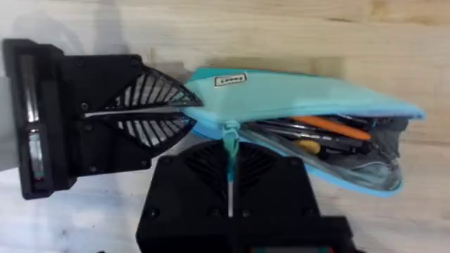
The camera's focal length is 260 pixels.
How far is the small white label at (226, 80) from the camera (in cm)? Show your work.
True span ≈ 2.9 cm
Edges: (214, 82), (246, 77)
Span in pixels = √((246 - 214)² + (82 - 77)²) = 32 px
Distance from the camera = focal length × true span / span in pixels = 260 × 2.9 / 32 = 23.6 cm
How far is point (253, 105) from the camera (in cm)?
21.2
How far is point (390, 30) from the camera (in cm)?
29.3
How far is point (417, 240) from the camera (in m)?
0.323
